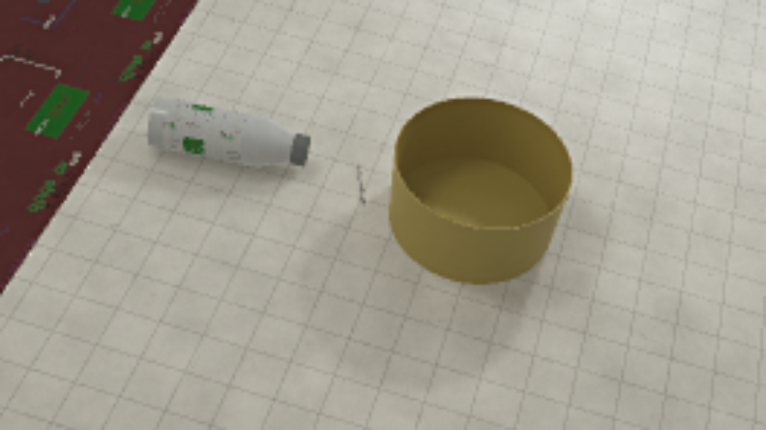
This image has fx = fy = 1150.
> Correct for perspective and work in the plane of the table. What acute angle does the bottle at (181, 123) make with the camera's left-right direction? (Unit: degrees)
10
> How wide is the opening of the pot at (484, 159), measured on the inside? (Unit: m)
0.162
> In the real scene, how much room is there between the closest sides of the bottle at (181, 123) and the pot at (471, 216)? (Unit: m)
0.087
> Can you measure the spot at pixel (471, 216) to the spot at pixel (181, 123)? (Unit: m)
0.288
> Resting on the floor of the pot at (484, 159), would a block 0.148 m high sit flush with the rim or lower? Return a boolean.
False
